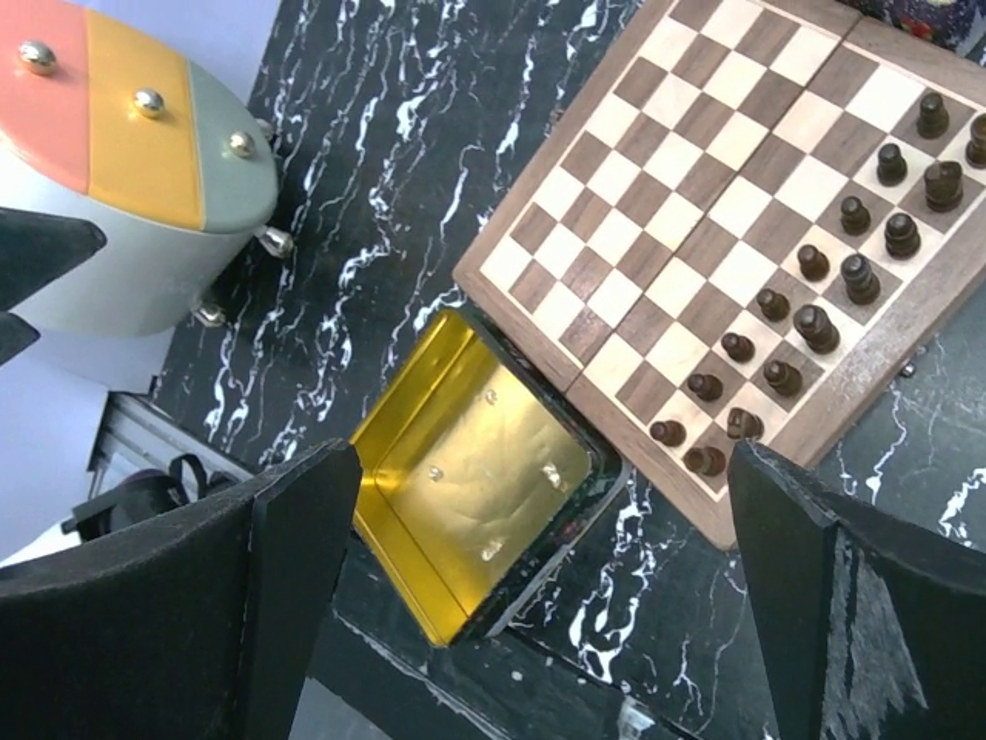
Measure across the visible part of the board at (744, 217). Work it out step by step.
Actual span ≈ 28.5 cm
Edges: (575, 404), (909, 37)
Span in pixels = √((909 − 575)² + (404 − 37)²) = 496 px
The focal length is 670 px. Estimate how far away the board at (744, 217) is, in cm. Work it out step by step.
Distance = focal length × actual span / span in pixels = 670 × 28.5 / 496 = 38.5 cm
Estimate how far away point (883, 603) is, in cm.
7.8
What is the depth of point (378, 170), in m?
0.606
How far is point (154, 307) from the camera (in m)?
0.597
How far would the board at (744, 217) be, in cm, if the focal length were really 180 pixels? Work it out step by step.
Distance = focal length × actual span / span in pixels = 180 × 28.5 / 496 = 10.3 cm
